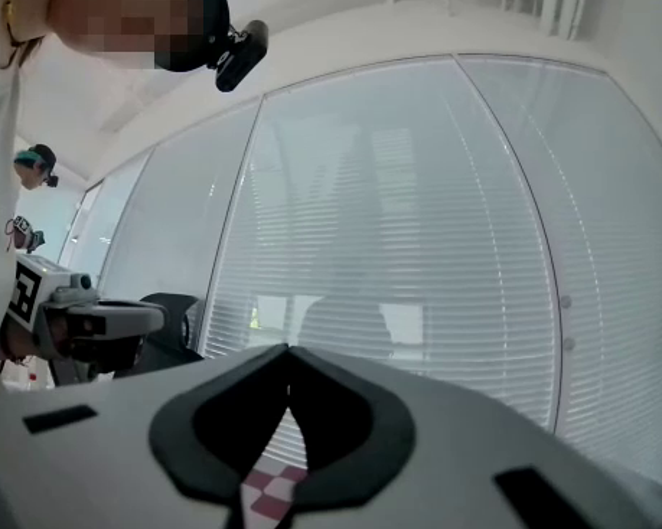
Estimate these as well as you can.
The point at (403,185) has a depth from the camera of 27 inches.
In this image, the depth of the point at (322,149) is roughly 32 inches.
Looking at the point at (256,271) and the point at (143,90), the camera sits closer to the point at (256,271).
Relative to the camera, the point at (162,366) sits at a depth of 21 inches.
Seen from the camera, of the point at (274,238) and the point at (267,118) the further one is the point at (267,118).
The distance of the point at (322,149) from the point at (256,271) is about 22 inches.
